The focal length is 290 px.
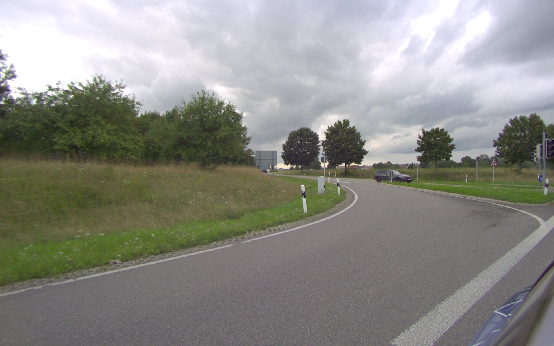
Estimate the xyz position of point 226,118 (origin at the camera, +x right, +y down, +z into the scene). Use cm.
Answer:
(-377, -396, 2292)

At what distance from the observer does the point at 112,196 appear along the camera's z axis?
10.6 m

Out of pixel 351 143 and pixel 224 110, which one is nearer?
pixel 224 110

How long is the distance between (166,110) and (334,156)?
32.2 m

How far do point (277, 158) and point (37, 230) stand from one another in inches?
1475

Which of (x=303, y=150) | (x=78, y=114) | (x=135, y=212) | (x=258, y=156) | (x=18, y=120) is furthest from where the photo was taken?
(x=303, y=150)

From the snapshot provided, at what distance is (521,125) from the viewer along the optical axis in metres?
50.1

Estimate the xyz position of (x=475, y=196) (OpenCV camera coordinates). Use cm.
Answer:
(1134, 144, 1604)

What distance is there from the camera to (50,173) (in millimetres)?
10866

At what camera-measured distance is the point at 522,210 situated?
10.6 meters

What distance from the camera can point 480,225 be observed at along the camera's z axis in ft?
26.0

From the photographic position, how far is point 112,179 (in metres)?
12.3

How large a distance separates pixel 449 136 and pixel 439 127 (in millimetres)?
2381

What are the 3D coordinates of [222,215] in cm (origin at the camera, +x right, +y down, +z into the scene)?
(-196, 170, 1108)

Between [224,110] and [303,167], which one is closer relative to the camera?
[224,110]

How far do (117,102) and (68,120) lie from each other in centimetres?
411

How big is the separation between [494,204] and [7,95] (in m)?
40.0

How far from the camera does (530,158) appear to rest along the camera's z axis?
4979cm

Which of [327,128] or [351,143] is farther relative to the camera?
[327,128]

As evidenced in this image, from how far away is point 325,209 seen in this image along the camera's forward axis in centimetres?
1124

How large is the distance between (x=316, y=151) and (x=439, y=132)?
2880 cm

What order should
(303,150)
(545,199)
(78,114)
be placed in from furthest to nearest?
(303,150)
(78,114)
(545,199)

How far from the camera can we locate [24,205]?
26.8 feet
